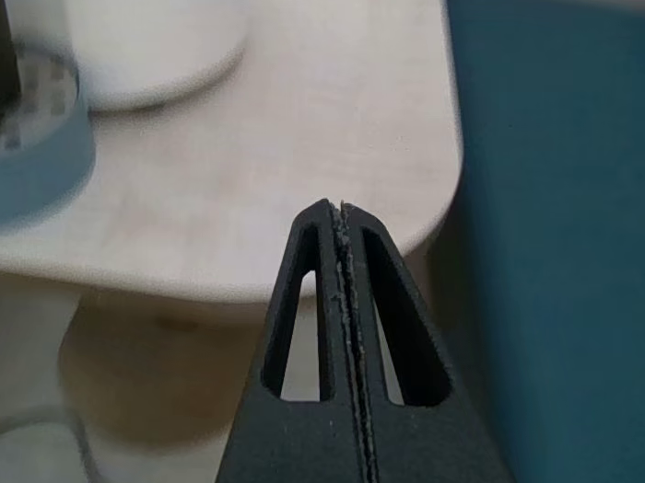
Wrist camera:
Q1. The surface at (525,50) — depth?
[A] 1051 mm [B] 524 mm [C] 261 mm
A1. [A]

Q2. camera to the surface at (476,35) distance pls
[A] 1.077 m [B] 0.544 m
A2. [A]

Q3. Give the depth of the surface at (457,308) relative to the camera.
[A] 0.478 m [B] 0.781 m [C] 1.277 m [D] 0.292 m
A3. [B]

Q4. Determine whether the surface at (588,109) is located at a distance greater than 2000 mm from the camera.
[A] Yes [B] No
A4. [B]

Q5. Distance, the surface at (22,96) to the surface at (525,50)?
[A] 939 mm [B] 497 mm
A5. [A]

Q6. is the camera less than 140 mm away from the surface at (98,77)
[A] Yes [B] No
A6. [B]

